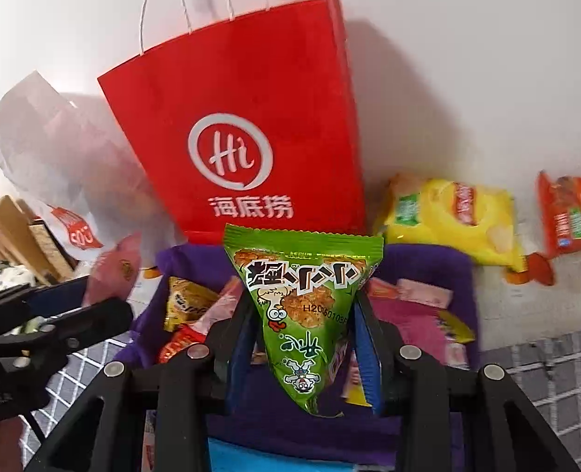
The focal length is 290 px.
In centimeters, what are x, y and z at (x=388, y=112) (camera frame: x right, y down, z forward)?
(11.3, -14.4, 30.0)

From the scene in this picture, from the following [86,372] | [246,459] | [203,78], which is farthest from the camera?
[86,372]

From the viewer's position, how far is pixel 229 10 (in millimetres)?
233

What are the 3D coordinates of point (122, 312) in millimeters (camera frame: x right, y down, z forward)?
(-84, 39, 122)

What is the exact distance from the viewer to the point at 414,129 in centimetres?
30.7

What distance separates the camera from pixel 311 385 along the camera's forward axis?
0.091 m

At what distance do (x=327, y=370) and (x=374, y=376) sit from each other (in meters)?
0.022

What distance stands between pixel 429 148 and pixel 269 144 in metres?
0.215

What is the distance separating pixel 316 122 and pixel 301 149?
0.095 feet

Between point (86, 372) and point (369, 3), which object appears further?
point (86, 372)

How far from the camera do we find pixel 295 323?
0.311 ft

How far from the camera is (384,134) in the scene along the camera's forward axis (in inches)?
12.66

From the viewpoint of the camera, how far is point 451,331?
17.8cm

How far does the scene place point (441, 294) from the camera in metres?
0.243

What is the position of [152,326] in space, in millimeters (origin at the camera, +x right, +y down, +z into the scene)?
(-157, 103, 288)

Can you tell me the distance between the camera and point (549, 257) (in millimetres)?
254

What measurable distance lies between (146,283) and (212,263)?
0.411ft

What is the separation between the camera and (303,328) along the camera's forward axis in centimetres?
9.4

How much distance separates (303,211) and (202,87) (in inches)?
5.92

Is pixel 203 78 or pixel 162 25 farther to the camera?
pixel 162 25

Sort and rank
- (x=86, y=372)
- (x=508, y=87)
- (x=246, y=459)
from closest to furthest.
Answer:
(x=246, y=459)
(x=508, y=87)
(x=86, y=372)

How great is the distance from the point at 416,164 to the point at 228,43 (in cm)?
27.4
